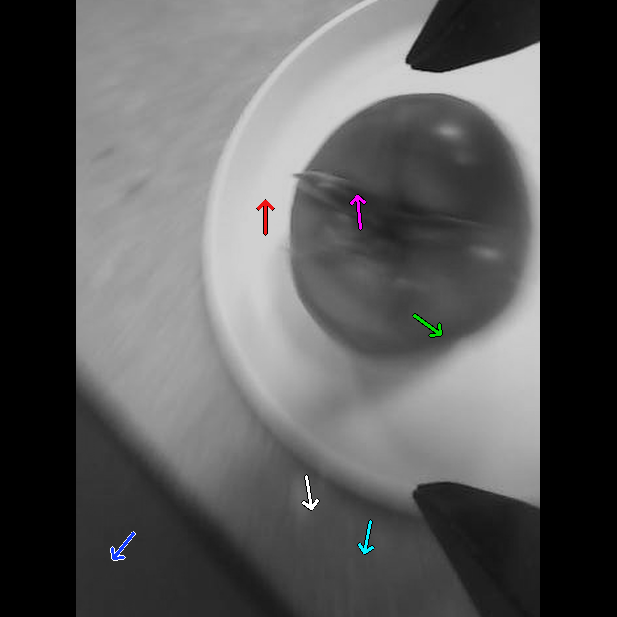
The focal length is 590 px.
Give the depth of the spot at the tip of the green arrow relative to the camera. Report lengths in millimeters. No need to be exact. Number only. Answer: 172
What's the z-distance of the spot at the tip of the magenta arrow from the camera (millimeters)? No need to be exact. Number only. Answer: 167
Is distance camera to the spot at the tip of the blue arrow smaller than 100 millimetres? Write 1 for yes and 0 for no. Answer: 0
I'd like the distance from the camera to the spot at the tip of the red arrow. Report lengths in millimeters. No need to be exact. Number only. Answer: 238
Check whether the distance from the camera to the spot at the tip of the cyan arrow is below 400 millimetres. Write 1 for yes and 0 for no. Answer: 1
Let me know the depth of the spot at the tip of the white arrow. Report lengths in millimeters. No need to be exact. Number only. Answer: 230
